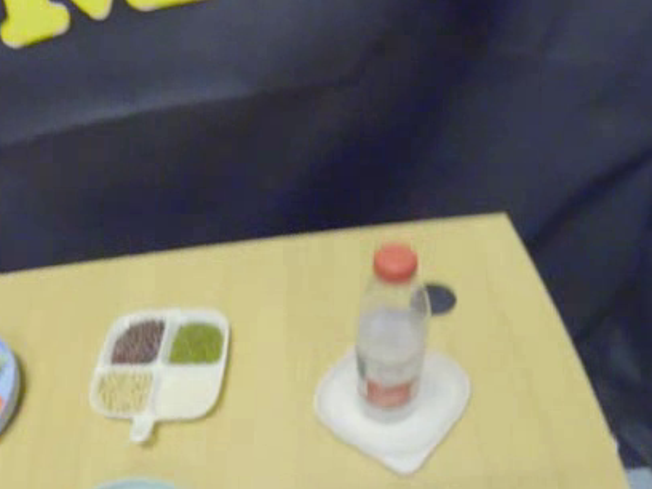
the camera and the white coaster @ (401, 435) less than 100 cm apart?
yes

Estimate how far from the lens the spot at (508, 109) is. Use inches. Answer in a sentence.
The estimated depth of the spot at (508, 109) from the camera is 28.3 in.

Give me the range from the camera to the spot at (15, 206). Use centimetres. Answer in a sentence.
The spot at (15, 206) sits 72.7 cm from the camera.

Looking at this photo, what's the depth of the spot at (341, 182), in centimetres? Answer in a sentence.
Looking through the camera, the spot at (341, 182) is about 78.4 cm away.

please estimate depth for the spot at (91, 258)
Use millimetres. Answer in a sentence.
The distance from the camera to the spot at (91, 258) is 819 mm.

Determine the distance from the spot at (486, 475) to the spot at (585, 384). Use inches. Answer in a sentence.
The spot at (585, 384) lies at a distance from the spot at (486, 475) of about 6.3 in.

